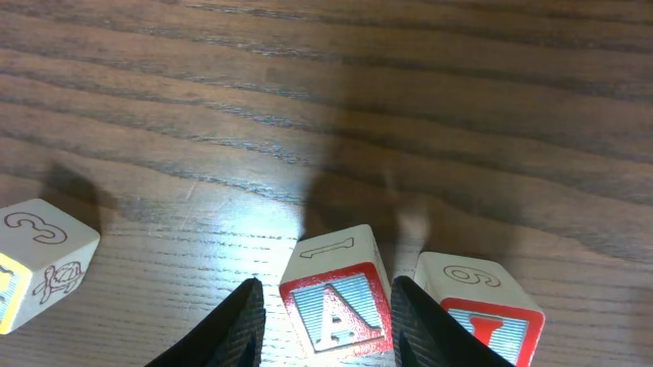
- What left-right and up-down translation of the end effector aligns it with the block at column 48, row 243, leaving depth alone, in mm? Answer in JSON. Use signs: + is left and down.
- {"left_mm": 96, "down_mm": -4}
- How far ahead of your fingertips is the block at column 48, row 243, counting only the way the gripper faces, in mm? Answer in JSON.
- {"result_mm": 22}
